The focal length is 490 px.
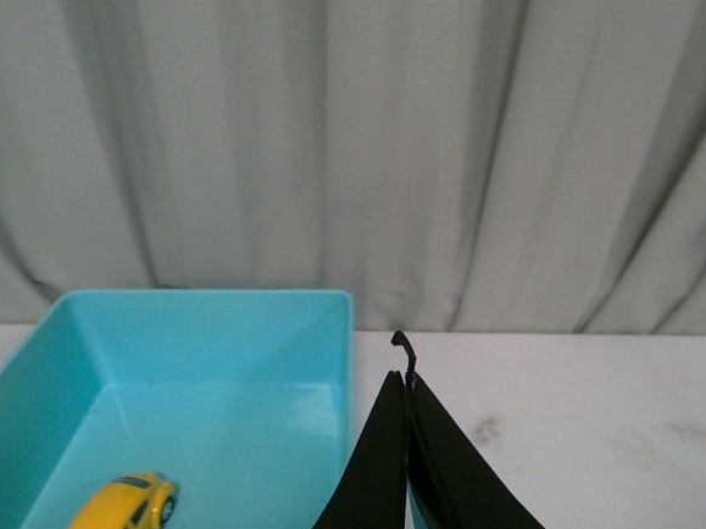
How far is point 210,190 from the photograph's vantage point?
1.343ft

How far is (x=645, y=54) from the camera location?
338 millimetres

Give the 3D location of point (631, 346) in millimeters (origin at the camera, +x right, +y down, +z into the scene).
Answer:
(296, 88, 514)

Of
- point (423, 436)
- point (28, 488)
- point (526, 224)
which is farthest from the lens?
point (526, 224)

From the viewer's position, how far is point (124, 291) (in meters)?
0.40

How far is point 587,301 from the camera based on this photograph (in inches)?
19.41

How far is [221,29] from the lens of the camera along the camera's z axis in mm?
338

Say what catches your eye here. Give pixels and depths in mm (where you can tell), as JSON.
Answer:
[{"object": "yellow beetle toy", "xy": [120, 516], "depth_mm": 298}, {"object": "turquoise bin", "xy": [204, 307]}]

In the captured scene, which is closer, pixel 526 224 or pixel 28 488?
pixel 28 488

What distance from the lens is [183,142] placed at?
384mm

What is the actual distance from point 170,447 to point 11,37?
323mm

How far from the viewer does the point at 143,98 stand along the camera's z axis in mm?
373

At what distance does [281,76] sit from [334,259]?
0.543ft

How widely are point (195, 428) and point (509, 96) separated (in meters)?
0.37

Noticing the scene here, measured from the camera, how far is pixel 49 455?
0.36 m

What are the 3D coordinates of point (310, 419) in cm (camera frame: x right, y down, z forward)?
(-3.7, 13.5, 41.9)

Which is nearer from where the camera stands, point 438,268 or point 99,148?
point 99,148

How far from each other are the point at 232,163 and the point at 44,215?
184mm
